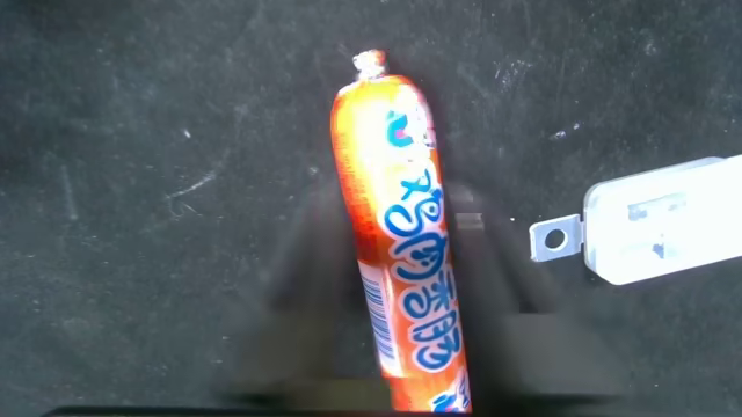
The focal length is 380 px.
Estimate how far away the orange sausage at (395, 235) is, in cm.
11.4
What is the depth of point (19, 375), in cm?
13.0
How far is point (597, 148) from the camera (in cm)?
12.9
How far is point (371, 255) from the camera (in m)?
0.11
